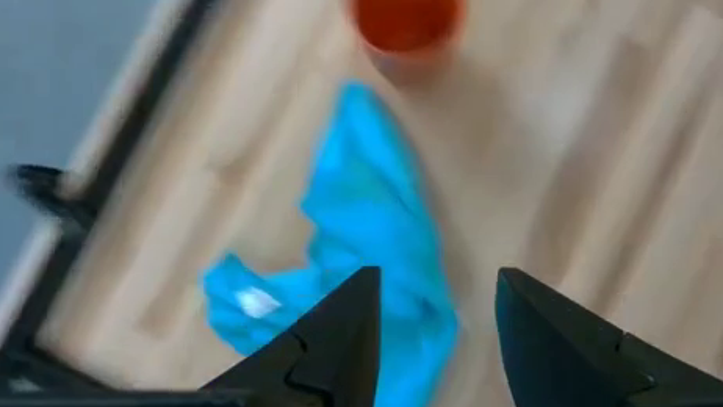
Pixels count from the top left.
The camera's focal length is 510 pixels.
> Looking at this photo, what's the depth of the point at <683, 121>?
Approximately 395 millimeters.
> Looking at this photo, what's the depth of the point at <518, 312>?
Approximately 89 millimeters.
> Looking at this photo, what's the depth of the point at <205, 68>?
Approximately 447 millimeters.
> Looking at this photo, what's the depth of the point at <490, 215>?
Approximately 407 millimeters.
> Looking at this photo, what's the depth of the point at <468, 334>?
Approximately 401 millimeters.
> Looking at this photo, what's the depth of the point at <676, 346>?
Approximately 380 millimeters.
